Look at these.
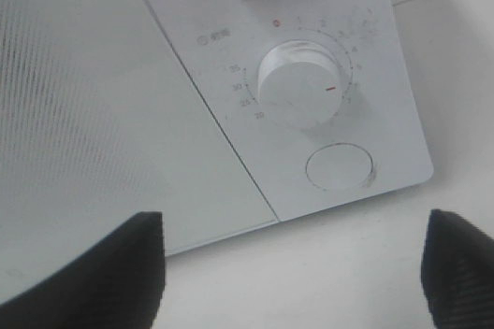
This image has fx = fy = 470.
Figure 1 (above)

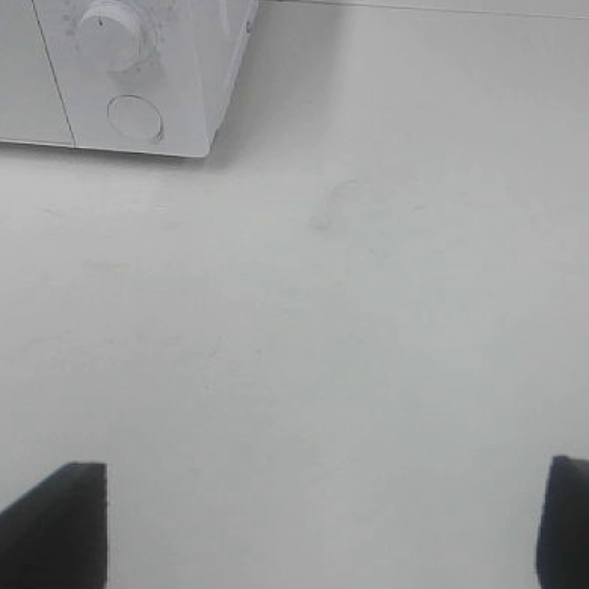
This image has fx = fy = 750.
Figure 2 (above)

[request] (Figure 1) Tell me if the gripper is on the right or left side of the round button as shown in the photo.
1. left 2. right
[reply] 1
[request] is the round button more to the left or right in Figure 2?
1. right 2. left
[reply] 2
